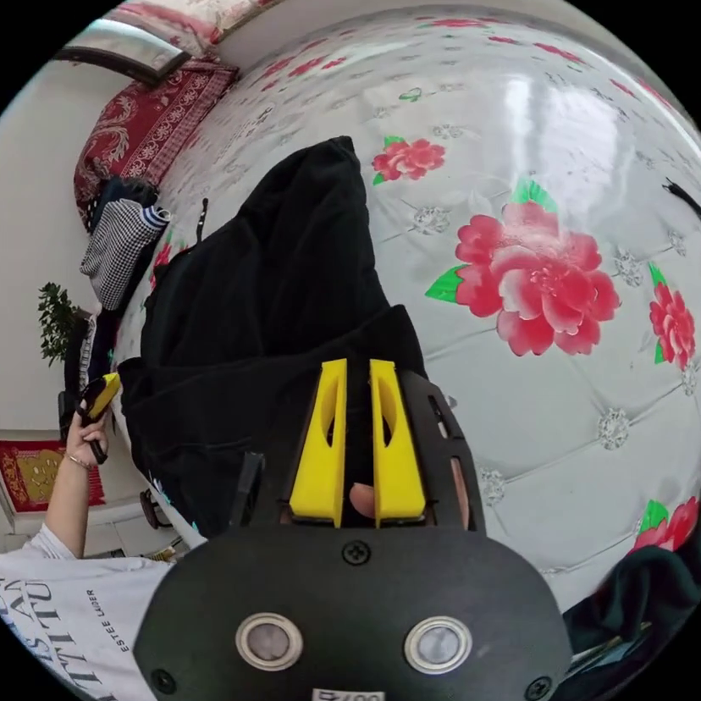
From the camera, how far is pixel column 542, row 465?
115 millimetres.

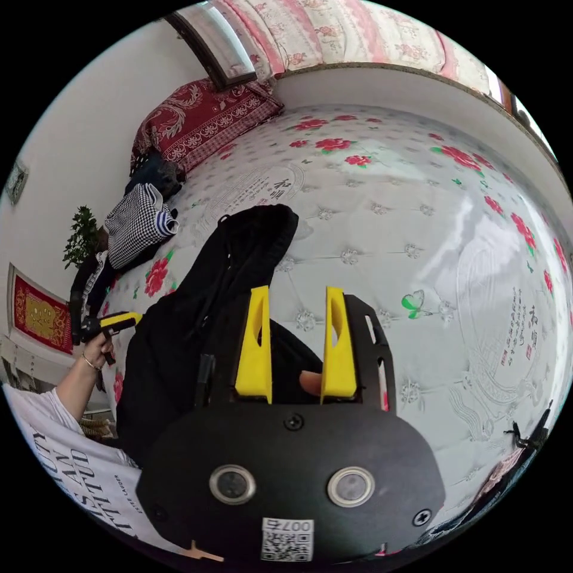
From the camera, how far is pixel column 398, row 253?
223 millimetres.

